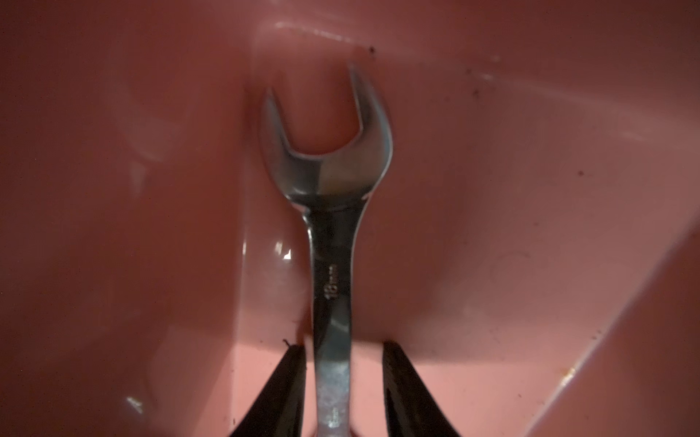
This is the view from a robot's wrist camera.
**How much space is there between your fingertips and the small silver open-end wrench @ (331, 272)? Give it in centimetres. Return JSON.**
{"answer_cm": 3.8}

